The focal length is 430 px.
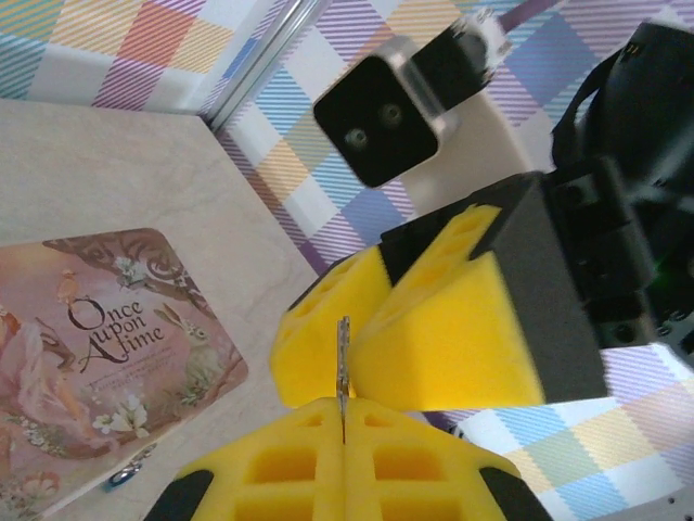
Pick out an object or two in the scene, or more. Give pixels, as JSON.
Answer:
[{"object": "key", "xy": [341, 359]}]

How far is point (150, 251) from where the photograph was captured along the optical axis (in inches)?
15.79

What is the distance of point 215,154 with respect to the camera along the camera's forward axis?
0.743 m

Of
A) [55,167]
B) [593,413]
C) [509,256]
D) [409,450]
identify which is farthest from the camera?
[593,413]

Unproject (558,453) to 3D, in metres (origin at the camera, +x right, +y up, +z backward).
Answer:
(0.371, -0.325, -0.718)

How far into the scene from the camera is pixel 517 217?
0.102m

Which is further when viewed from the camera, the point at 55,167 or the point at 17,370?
the point at 55,167

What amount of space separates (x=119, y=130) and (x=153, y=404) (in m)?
0.444

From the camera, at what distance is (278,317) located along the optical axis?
609 millimetres

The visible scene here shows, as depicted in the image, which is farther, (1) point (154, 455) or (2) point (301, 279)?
(2) point (301, 279)

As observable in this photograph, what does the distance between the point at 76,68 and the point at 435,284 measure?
621mm

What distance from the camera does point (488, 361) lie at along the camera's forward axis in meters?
0.088

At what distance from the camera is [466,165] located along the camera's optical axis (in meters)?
0.163

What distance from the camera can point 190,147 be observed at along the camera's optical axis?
703 millimetres

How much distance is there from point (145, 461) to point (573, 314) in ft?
1.275

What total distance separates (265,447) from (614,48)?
693 mm

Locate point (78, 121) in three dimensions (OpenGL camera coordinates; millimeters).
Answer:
(-346, 186, -557)

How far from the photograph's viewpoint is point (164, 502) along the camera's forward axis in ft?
0.185
